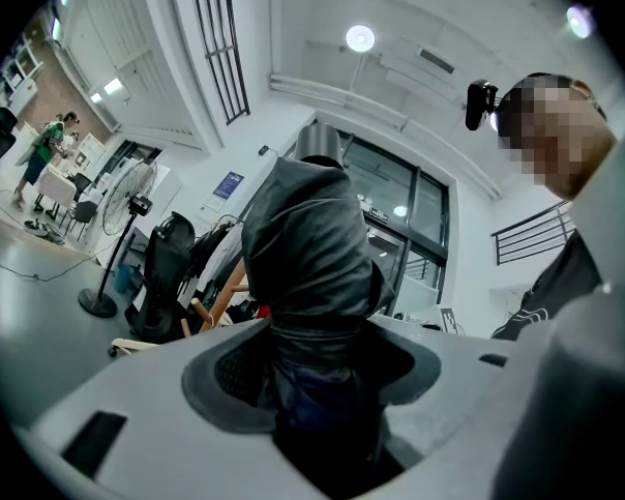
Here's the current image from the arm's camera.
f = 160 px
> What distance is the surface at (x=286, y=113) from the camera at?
roughly 246.9 centimeters
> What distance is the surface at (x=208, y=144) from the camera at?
roughly 188.2 centimeters
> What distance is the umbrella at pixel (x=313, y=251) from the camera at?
roughly 8.3 centimeters
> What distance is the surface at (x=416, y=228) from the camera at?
roughly 253.6 centimeters
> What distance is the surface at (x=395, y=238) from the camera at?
roughly 232.9 centimeters
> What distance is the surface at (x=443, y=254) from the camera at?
roughly 232.5 centimeters
